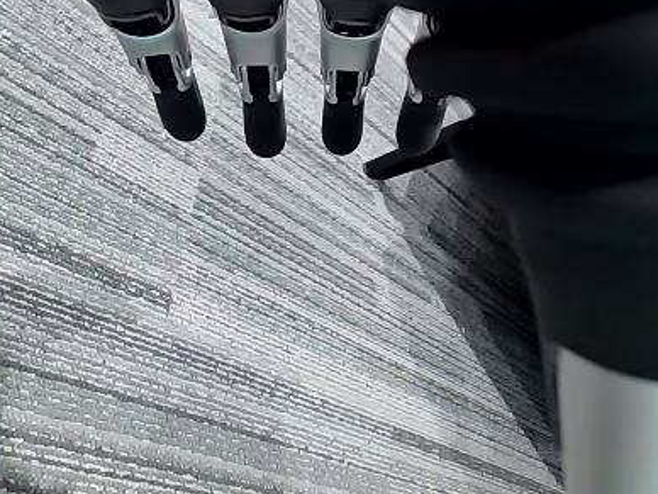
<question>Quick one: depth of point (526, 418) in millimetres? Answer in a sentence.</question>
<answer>The camera is separated from point (526, 418) by 639 mm.</answer>
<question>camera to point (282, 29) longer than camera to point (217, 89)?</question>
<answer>no</answer>
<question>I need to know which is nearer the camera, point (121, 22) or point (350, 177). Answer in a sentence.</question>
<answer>Between point (121, 22) and point (350, 177), the one that comes first in depth is point (121, 22).</answer>
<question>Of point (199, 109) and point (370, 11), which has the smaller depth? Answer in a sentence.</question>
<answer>Point (199, 109) and point (370, 11) differ in depth, and the closer of them is point (370, 11).</answer>
